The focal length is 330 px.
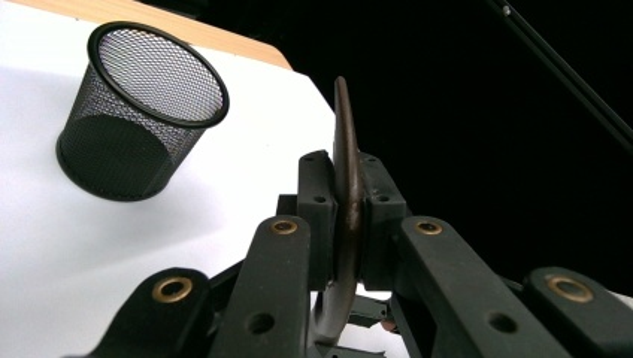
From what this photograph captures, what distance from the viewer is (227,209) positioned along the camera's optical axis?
0.312 metres

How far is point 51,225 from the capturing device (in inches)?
8.13

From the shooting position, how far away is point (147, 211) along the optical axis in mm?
256

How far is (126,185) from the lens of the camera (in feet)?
0.772

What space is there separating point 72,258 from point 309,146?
1.087 ft

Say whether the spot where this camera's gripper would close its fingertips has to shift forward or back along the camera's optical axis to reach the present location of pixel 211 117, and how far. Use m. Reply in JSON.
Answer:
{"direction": "forward", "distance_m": 0.106}

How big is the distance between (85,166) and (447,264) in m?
0.244

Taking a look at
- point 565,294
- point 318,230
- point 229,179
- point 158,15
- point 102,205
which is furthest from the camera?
point 158,15

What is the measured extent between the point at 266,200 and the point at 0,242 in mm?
213

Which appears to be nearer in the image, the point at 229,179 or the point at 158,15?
the point at 229,179

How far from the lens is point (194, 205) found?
290mm

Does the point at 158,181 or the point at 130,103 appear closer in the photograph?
the point at 130,103

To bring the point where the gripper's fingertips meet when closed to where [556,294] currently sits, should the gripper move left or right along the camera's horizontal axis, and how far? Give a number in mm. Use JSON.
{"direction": "right", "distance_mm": 33}

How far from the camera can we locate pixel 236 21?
141.9 cm

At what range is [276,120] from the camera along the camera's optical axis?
465 millimetres

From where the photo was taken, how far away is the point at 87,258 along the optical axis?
21.0 centimetres

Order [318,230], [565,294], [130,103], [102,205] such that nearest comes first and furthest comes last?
[565,294] → [318,230] → [130,103] → [102,205]

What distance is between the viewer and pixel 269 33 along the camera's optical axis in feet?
4.808

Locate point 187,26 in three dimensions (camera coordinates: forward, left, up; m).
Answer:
(0.485, 0.194, 0.231)

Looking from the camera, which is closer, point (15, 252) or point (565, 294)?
point (565, 294)

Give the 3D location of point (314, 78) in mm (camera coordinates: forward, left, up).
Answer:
(1418, 10, 442)

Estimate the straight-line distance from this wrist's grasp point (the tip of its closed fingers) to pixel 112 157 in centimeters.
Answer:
17.7

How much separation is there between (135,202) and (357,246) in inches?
8.91

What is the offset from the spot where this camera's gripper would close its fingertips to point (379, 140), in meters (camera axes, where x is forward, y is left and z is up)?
(1.140, -0.235, 0.150)

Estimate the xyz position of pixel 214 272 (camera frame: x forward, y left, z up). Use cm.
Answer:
(26.5, 8.4, -7.6)

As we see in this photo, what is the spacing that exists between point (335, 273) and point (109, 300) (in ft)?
0.610

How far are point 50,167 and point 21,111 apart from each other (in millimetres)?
51
